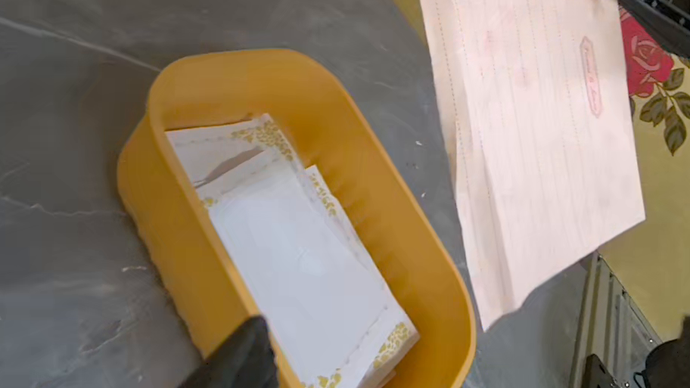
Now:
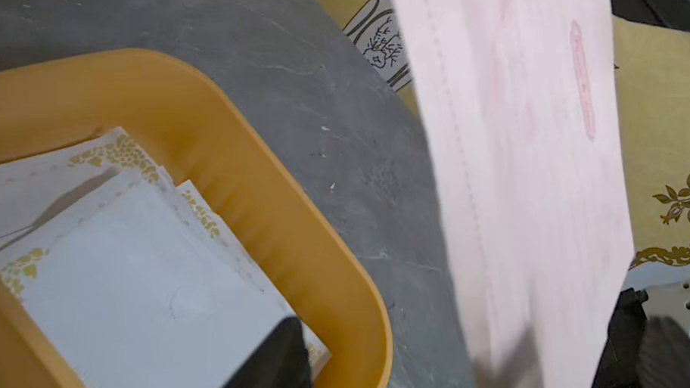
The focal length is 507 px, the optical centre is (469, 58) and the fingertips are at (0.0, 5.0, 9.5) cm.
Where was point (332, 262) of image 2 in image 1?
[427, 255]
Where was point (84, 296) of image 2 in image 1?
[240, 242]
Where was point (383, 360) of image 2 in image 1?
[466, 349]
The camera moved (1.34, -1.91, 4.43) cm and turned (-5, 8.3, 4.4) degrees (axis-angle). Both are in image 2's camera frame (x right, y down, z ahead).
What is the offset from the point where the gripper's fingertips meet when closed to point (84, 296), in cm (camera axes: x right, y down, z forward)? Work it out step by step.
In image 1: (240, 242)
Lens distortion: small
Corrected for the turn = (240, 242) rotated by (5, -8.3, -4.4) degrees = (168, 226)
Disparity in x = 168 - 84 = 84 px
Pixels from centre = 168 - 469 = -301 px
Depth = (focal length * move right - pixels from centre * move ahead) / disparity = (507 * 1.34 - (-301) * 4.43) / 84 = (679.38 - (-1333.43)) / 84 = 2012.81 / 84 = 24.0 cm
Right of the camera ~ -18.3 cm
Down from the camera ~ 10.6 cm
Offset = (right, down, depth) - fingertips = (-18.3, 10.6, 24.0) - (0.0, 5.0, 9.5) = (-18.3, 5.6, 14.5) cm
Between the fingers? no
